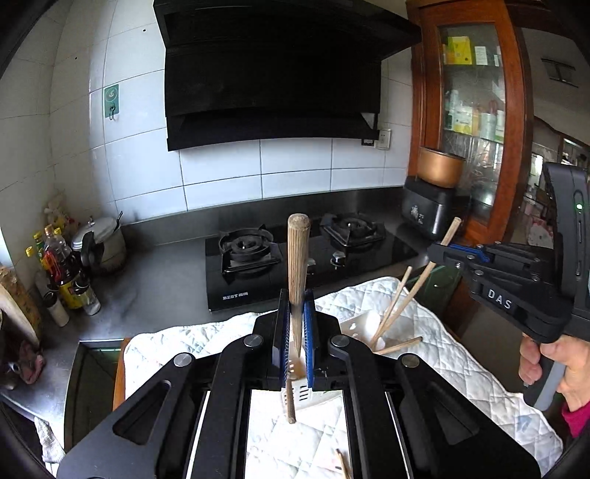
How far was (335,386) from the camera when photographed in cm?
6.6

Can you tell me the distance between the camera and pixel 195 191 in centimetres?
85.3

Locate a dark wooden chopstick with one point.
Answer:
[297, 280]

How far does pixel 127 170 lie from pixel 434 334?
1.155 metres

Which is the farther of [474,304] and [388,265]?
[474,304]

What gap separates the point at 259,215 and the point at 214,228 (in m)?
0.202

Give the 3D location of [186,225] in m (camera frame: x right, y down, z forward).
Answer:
(-0.465, -0.054, 0.872)

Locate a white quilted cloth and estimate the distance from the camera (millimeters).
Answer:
(461, 369), 332 millimeters

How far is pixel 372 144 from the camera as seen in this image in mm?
1038

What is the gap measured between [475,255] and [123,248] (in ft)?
3.276

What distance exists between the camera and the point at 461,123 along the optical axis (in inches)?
32.30

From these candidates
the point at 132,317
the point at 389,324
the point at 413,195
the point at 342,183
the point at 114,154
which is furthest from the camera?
the point at 342,183

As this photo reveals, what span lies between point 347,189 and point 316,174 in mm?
188

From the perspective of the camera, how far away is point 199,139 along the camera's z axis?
71.1 centimetres

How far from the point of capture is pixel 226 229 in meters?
0.949

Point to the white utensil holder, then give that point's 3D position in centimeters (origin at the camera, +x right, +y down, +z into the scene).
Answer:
(360,326), at (10.3, 14.6, 34.8)

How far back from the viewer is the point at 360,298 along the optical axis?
0.559m

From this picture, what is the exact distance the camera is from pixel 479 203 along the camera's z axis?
858mm

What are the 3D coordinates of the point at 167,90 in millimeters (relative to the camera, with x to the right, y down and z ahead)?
(-447, -507, 559)

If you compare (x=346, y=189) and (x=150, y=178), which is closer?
(x=150, y=178)
